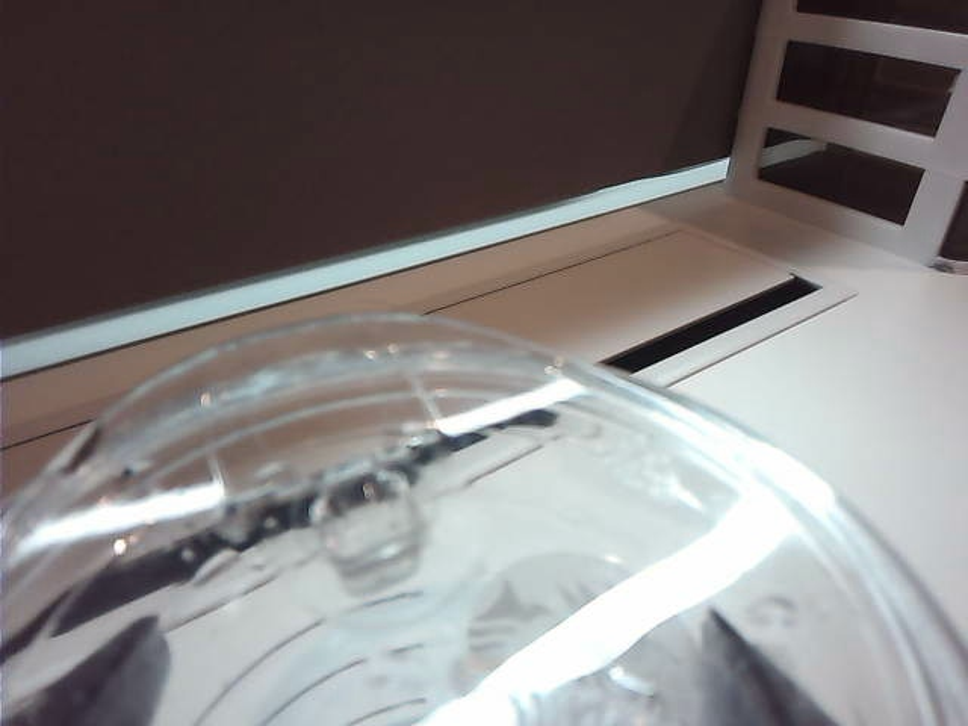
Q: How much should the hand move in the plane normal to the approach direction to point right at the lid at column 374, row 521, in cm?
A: left 2.9, down 6.5
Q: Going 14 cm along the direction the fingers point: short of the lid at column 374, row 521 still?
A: no
